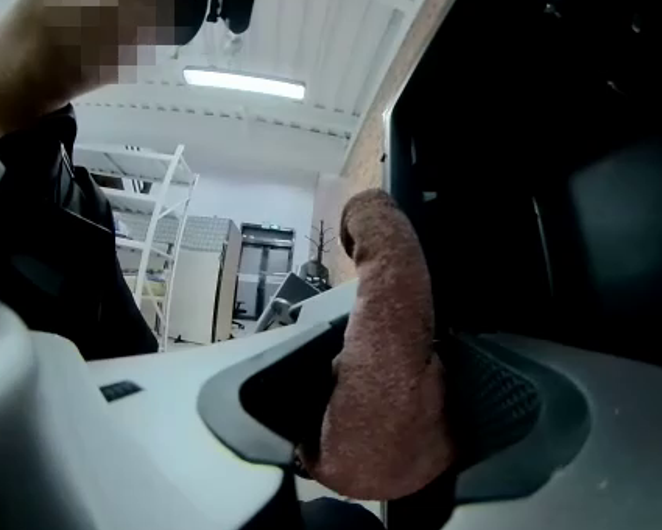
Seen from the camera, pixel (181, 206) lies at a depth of 247.2 centimeters.
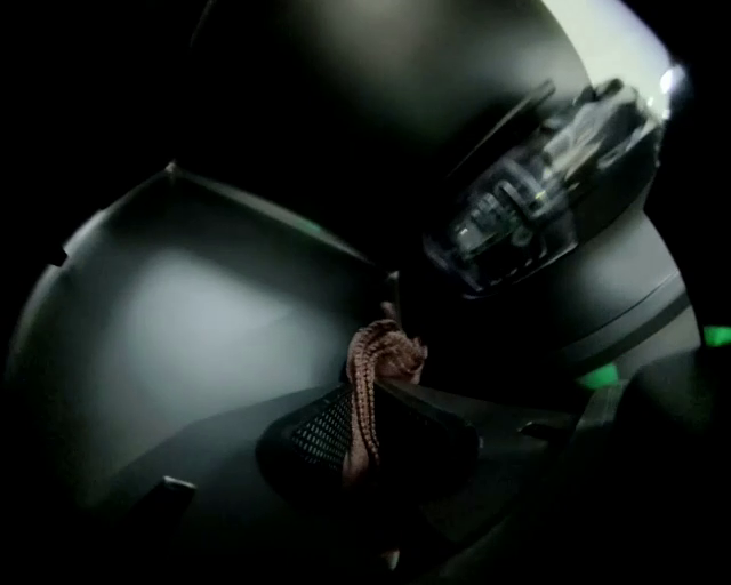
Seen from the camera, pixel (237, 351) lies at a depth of 8.3 centimeters.
